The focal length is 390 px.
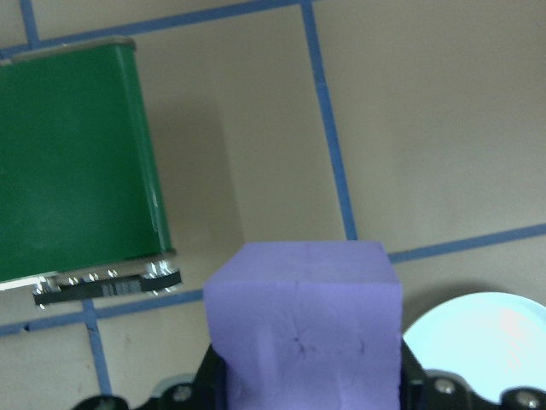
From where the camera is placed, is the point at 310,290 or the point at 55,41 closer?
the point at 310,290

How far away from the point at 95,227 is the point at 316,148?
189 millimetres

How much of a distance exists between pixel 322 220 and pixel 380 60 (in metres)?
0.150

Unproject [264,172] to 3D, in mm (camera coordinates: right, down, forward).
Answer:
(-10, -28, 349)

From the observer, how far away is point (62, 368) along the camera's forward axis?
354 millimetres

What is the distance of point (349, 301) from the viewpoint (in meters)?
0.121

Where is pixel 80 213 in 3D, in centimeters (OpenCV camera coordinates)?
(-13.7, 0.6, 27.5)

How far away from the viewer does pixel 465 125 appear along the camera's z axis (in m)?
0.349

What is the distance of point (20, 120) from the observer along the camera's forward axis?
0.273 m

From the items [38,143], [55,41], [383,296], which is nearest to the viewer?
[383,296]

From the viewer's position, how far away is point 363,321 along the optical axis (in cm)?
12.2

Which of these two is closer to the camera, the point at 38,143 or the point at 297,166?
the point at 38,143

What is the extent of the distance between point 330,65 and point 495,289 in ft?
0.814

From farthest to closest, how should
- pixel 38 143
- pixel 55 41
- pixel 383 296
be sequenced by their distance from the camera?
1. pixel 55 41
2. pixel 38 143
3. pixel 383 296

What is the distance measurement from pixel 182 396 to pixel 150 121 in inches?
11.10

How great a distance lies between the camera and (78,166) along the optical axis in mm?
275

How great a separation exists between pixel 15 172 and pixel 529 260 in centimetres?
42.2

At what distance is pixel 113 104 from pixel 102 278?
125mm

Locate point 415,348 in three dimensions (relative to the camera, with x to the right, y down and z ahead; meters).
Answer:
(0.121, 0.125, 0.343)

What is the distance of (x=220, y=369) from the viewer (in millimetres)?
126

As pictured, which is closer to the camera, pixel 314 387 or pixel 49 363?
pixel 314 387

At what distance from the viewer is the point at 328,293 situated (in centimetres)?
12.2

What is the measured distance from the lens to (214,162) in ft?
1.141
